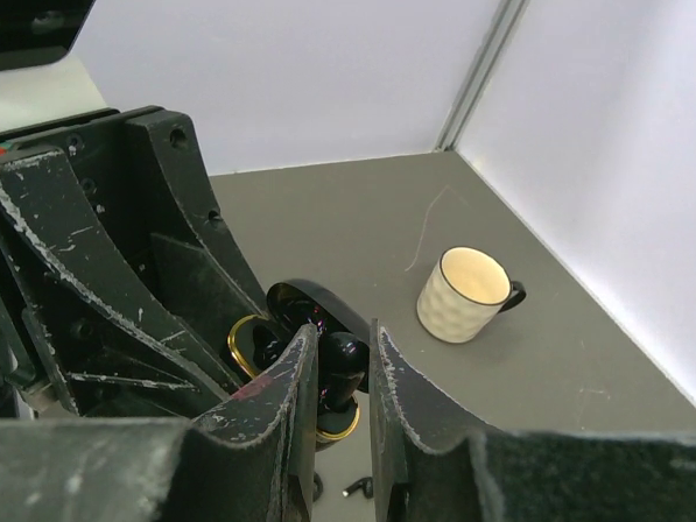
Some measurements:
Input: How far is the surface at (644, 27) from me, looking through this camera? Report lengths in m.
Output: 0.588 m
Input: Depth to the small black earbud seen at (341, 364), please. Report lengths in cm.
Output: 13.6 cm
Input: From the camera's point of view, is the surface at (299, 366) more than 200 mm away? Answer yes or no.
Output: No
